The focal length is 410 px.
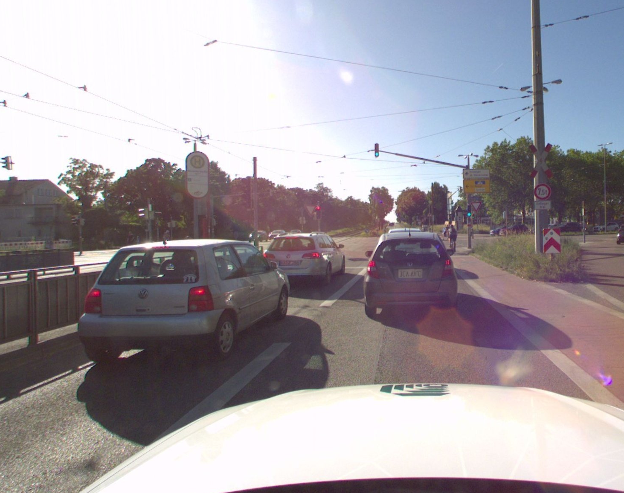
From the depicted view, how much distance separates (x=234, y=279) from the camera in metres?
5.94

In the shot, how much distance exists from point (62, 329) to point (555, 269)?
11260 millimetres

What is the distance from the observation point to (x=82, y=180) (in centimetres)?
7106

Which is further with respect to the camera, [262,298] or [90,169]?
[90,169]

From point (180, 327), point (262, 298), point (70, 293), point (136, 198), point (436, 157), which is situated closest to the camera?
point (180, 327)

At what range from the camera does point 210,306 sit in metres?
5.21

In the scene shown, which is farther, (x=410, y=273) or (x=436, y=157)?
(x=436, y=157)

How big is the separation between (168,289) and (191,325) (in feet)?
1.66

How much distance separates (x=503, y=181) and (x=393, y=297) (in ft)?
230

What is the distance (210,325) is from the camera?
5180 millimetres

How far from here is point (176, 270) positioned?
6271mm

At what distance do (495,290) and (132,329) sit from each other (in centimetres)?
778

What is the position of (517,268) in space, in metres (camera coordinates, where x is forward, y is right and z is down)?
(12.89, 6.95, 0.78)

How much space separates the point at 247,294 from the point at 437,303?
10.1 feet

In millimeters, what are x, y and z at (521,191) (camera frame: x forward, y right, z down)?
(66478, 37032, -9572)

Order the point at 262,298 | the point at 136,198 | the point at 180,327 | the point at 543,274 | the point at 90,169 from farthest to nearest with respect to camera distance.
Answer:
the point at 90,169, the point at 136,198, the point at 543,274, the point at 262,298, the point at 180,327

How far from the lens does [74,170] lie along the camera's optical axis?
72473 mm

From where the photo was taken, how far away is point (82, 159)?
235 ft

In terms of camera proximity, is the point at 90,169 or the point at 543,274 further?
the point at 90,169

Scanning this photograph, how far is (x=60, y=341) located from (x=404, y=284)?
4.89 meters

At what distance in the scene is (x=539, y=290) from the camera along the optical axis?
915 cm

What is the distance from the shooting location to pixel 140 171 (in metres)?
70.8

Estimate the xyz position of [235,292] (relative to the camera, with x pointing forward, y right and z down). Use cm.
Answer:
(561, -88, 57)
